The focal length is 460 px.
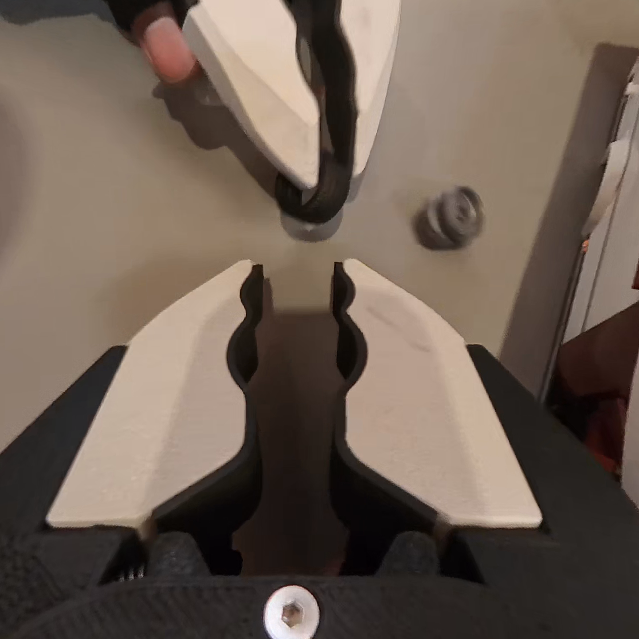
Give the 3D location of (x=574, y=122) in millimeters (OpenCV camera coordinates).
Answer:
(94, -74, 172)

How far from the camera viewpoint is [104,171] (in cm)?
19.3

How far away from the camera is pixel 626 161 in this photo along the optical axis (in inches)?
5.49

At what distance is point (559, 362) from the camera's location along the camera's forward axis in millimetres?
140

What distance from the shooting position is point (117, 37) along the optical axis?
0.213m

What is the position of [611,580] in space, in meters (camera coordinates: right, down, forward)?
(0.035, 0.032, 0.060)

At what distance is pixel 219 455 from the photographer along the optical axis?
72mm

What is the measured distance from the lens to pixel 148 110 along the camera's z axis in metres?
0.199

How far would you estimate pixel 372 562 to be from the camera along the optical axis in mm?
142

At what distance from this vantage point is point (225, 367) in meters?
0.088

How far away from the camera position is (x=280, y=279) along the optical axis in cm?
17.0

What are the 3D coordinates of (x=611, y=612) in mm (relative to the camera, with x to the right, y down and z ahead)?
(34, 34, 57)
